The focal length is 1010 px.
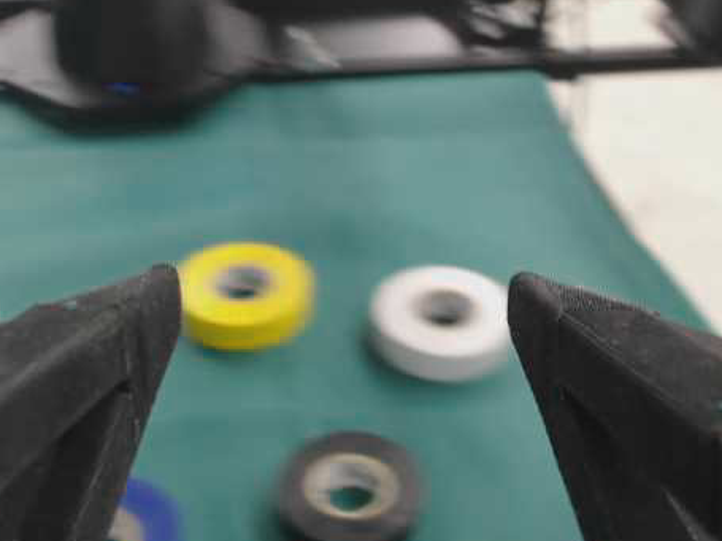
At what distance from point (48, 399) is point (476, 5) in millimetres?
895

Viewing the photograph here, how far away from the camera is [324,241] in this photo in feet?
2.118

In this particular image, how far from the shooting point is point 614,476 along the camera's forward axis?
13.4cm

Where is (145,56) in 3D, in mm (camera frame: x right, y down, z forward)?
(-159, -158, 739)

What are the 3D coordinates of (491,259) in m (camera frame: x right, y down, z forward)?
(0.082, -0.007, 0.639)

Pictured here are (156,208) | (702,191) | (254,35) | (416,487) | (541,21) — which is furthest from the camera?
(702,191)

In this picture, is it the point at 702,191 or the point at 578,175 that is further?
the point at 702,191

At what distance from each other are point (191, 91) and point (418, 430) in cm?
35.4

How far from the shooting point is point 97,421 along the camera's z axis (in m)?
0.140

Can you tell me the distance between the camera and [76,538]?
0.421 feet

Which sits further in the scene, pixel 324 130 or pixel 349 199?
pixel 324 130

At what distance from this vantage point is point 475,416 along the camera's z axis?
529 millimetres

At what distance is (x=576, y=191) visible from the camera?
2.325 ft

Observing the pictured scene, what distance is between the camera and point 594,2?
1.004 metres

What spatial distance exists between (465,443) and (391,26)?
0.502m

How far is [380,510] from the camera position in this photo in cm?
45.4

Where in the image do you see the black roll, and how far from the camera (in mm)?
(349,494), 479 mm

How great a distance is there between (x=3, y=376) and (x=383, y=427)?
0.418 m
